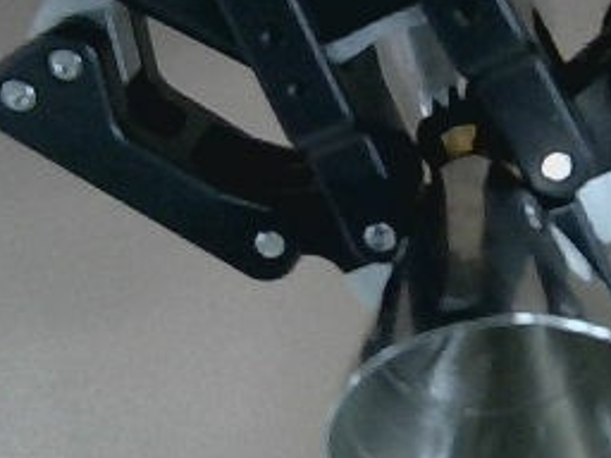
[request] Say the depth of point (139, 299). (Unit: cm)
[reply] roughly 37.4 cm
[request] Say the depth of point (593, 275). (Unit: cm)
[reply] roughly 15.8 cm
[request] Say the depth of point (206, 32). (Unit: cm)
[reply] roughly 16.6 cm
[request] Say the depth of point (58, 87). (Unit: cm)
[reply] roughly 17.3 cm
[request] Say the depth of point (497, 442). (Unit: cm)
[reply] roughly 16.2 cm
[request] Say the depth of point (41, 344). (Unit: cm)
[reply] roughly 38.3 cm
